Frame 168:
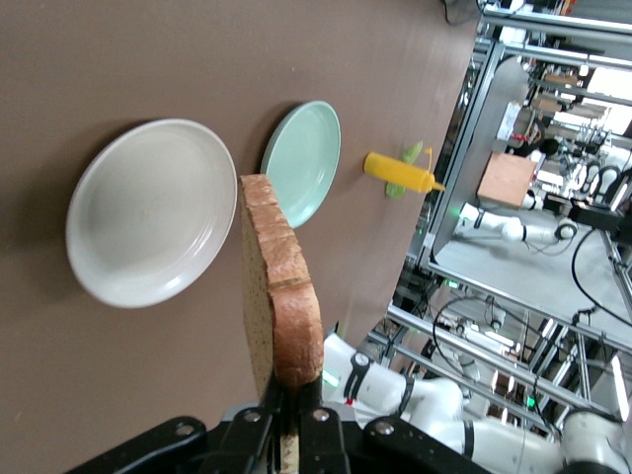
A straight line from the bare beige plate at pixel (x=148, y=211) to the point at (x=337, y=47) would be 0.39 m long.
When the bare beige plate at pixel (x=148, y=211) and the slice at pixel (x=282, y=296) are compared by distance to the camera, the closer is the slice.
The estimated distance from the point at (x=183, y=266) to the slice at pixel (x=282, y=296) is 0.35 m.
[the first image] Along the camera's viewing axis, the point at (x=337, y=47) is 0.58 m out.
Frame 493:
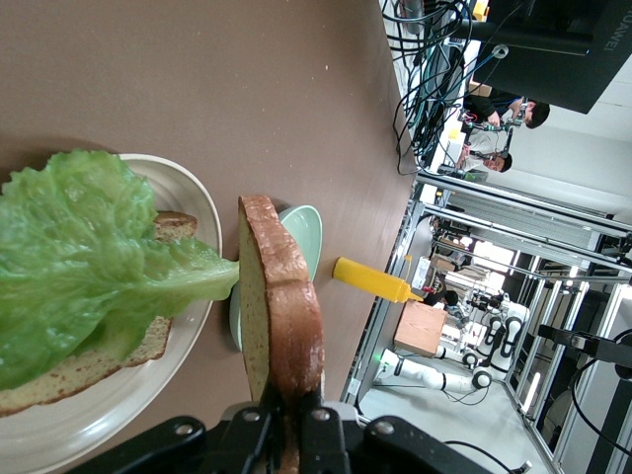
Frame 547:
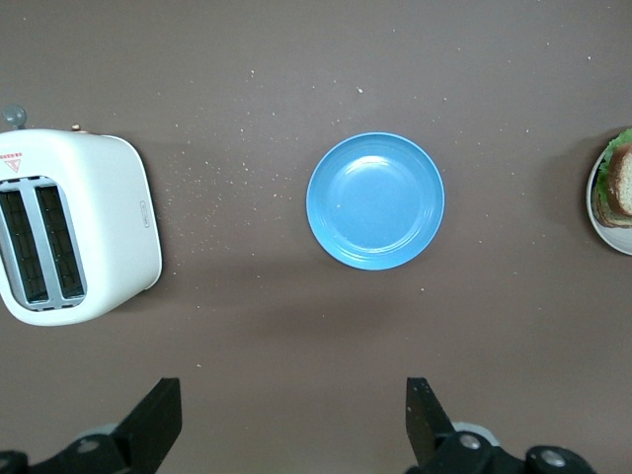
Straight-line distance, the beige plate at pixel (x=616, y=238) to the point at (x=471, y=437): 0.62 m.
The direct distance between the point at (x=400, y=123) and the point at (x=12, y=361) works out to 0.72 m.
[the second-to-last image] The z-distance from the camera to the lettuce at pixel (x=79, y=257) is 0.18 m.
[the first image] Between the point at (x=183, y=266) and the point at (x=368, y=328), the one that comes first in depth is the point at (x=183, y=266).
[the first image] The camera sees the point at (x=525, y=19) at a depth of 1.18 m.
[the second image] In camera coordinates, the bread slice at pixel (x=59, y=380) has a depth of 0.22 m.
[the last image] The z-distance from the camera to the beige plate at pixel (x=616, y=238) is 0.57 m.
